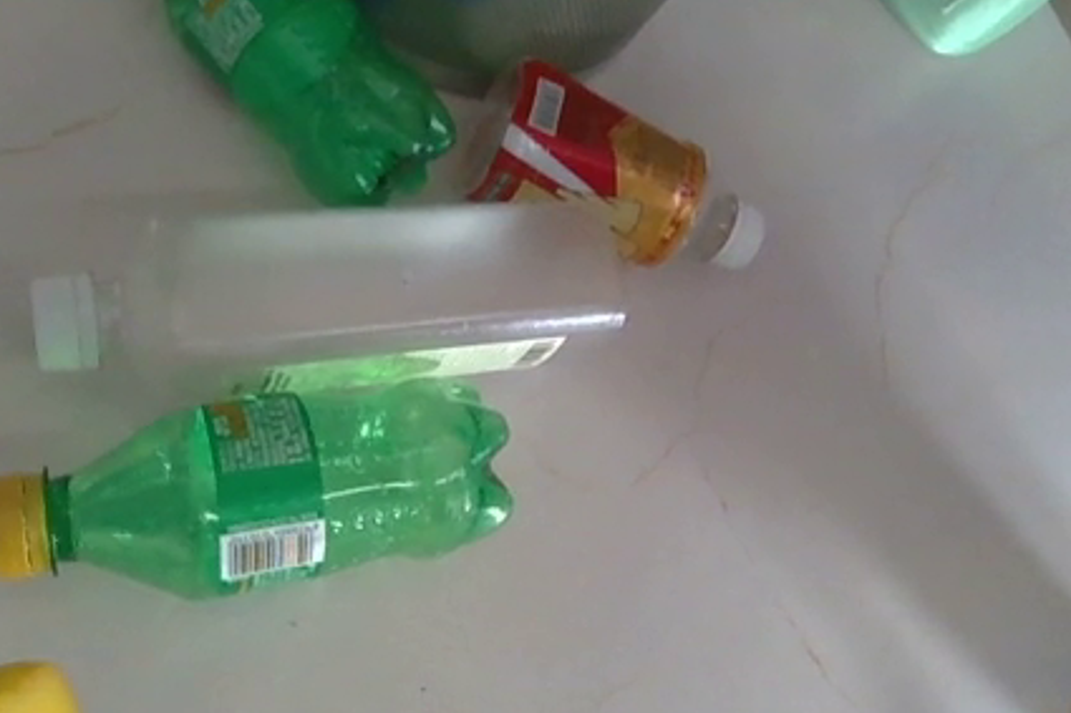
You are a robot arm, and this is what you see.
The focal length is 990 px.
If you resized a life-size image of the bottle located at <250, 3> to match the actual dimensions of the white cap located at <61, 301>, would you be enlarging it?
No.
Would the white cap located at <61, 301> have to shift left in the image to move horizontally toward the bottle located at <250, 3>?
No.
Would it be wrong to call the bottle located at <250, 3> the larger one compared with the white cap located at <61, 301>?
No.
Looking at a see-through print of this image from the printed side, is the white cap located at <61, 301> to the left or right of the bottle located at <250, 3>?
Left.
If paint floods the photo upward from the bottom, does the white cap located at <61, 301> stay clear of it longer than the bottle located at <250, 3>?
No.
